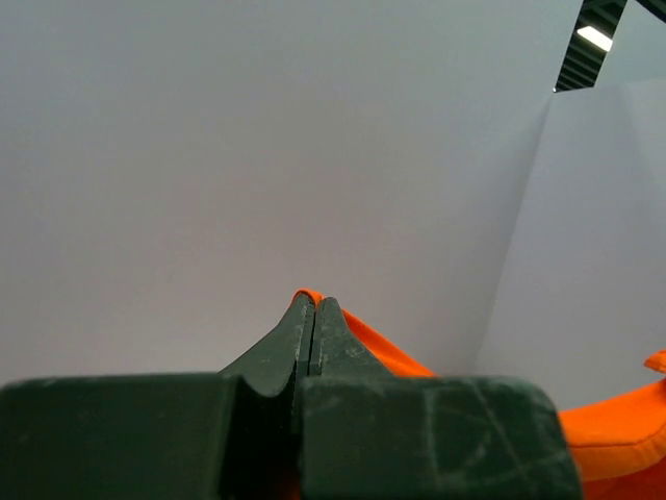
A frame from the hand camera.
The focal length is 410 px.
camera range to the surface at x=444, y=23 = 31.6 inches.
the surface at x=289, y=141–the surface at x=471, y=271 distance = 22.7 inches.
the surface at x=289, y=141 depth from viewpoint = 29.8 inches.
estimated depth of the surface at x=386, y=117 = 32.2 inches.
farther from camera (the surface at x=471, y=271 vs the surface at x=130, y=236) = The surface at x=471, y=271.
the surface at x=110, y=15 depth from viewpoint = 23.4 inches.
